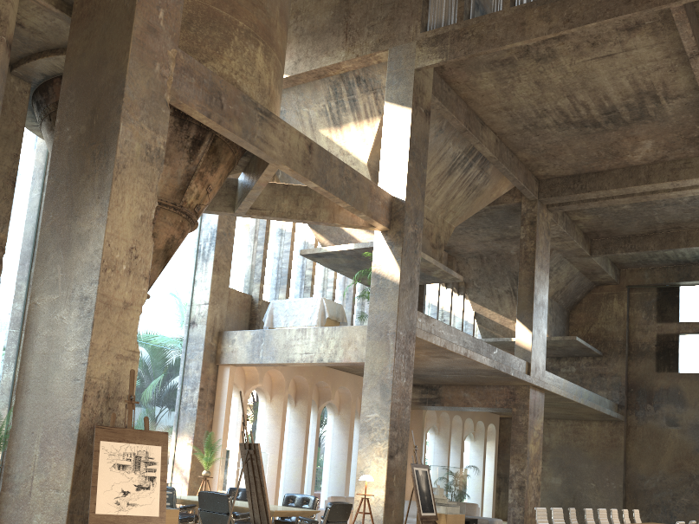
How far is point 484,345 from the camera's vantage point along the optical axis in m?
17.2

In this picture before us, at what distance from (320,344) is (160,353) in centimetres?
4350

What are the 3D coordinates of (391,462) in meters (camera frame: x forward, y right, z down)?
(12.84, 0.72, 3.44)

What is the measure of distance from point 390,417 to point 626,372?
16.9 metres

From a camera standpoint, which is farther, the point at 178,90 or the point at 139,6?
the point at 178,90

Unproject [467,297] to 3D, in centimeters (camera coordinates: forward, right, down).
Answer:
(2748, 422, 129)

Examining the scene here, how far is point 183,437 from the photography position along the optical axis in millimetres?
15408

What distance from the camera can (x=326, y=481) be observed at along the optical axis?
57753 mm

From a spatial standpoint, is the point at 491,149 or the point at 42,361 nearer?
the point at 42,361

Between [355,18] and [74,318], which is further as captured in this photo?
[355,18]

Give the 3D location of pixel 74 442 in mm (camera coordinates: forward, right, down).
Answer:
(6909, -2568, 1677)

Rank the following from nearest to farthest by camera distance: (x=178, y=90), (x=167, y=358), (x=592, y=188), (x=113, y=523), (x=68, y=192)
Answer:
(x=113, y=523)
(x=68, y=192)
(x=178, y=90)
(x=592, y=188)
(x=167, y=358)

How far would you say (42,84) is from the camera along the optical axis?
432 inches

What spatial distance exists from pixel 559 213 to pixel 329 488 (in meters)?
10.3

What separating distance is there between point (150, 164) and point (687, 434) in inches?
915

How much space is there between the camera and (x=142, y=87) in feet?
26.4

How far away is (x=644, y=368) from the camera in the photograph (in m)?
27.0

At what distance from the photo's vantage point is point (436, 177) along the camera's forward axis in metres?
18.5

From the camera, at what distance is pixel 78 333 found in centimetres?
728

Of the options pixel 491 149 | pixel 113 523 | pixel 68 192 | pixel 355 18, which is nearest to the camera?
pixel 113 523

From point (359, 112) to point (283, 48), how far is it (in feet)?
13.9

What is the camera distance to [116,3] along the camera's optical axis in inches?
327

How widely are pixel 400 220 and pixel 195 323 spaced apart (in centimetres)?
513
